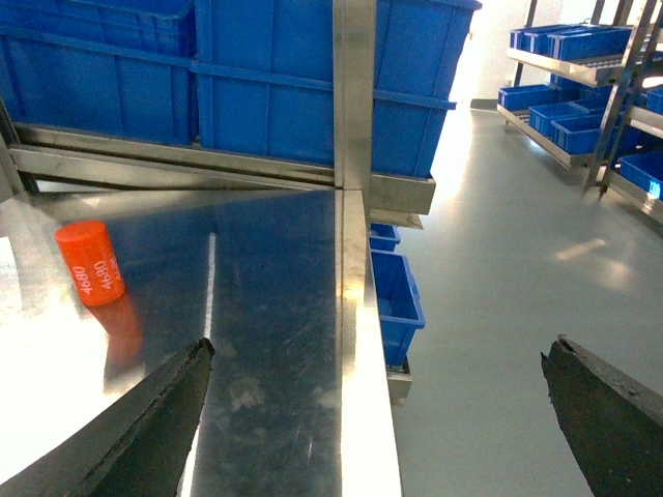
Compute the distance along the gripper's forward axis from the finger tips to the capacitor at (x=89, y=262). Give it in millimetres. 286 mm.
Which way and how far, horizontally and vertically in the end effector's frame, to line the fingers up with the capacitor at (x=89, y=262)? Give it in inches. 10.6 in to the left, 5.8 in down.
